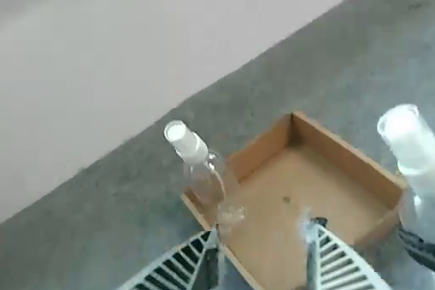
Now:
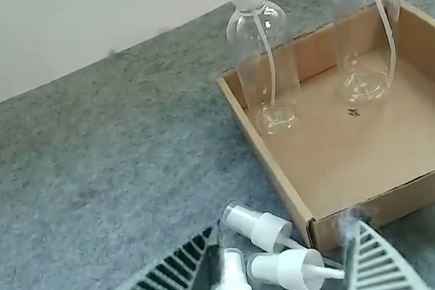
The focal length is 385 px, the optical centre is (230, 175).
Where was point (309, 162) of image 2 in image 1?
[262, 245]
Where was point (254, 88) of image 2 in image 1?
[208, 201]
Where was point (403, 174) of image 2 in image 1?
hidden
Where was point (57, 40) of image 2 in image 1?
[34, 171]
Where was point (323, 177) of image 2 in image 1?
[273, 256]
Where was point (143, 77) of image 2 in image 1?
[115, 188]
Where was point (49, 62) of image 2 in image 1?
[29, 188]
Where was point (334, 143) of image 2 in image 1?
[276, 226]
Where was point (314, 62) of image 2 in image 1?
[249, 163]
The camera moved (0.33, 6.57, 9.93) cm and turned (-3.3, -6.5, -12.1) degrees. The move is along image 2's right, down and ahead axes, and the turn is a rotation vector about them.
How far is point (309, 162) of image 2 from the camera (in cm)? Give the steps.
Match in image 1: (262, 245)
Lens distortion: small
Without the rotation = (262, 245) rotated by (3.3, 6.5, 12.1) degrees = (293, 233)
Parallax in y = 233 - 162 = 71 px
Pixels from centre = 233 - 175 = 58 px
Depth = (focal length · move down - pixels from centre · move ahead) / parallax = (385 · 6.57 - 58 · 9.93) / 71 = (2529.45 - 575.94) / 71 = 1953.51 / 71 = 27.5 cm
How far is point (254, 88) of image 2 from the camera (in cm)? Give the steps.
Match in image 1: (208, 201)
Lens distortion: small
Without the rotation = (208, 201) rotated by (3.3, 6.5, 12.1) degrees = (249, 178)
Parallax in y = 178 - 88 = 90 px
Pixels from centre = 178 - 175 = 3 px
Depth = (focal length · move down - pixels from centre · move ahead) / parallax = (385 · 6.57 - 3 · 9.93) / 90 = (2529.45 - 29.79) / 90 = 2499.66 / 90 = 27.8 cm
